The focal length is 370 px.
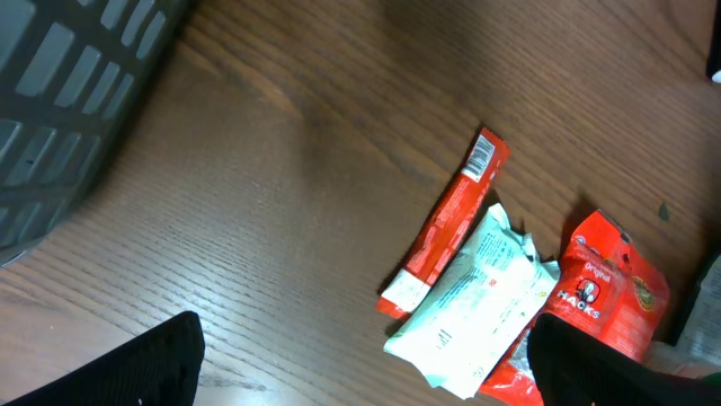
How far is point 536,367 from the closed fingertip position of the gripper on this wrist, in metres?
0.045

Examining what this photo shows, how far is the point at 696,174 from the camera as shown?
1.051 ft

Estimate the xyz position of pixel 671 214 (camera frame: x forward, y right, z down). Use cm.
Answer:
(31.7, 27.1, 0.9)

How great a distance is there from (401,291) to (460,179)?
92 millimetres

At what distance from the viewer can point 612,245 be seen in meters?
0.284

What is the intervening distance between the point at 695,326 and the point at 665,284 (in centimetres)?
5.2

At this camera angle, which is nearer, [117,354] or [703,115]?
[117,354]

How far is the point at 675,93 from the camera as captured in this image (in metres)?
0.312

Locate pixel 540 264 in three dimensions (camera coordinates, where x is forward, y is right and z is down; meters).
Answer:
(0.273, 0.133, 0.045)

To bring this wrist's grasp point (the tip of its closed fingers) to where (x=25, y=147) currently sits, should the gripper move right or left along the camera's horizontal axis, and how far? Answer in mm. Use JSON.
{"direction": "left", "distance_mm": 124}

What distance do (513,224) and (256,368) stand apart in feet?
0.723

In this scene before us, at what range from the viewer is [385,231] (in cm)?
27.0

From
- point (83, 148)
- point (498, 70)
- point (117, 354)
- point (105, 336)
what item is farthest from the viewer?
point (498, 70)

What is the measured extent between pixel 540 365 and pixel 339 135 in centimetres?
20.2

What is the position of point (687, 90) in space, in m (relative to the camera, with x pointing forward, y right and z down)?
(0.315, 0.282, -0.098)

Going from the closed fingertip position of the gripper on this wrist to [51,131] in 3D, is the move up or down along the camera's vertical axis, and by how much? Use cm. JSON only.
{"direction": "up", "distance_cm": 6.3}

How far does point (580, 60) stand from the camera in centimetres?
29.4

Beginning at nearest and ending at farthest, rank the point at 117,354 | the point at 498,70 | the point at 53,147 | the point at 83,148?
the point at 117,354 < the point at 53,147 < the point at 83,148 < the point at 498,70

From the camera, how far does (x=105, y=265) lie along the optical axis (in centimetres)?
23.6

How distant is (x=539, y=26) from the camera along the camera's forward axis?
0.936 feet

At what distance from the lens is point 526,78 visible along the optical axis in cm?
28.5

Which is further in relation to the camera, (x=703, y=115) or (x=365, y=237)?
(x=703, y=115)

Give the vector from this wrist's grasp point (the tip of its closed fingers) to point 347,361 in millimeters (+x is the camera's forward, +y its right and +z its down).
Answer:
(174, -11, 82)

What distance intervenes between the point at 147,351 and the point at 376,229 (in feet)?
0.665

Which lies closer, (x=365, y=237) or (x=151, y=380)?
(x=151, y=380)

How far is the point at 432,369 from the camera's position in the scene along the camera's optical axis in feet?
0.880

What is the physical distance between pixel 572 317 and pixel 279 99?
0.866ft
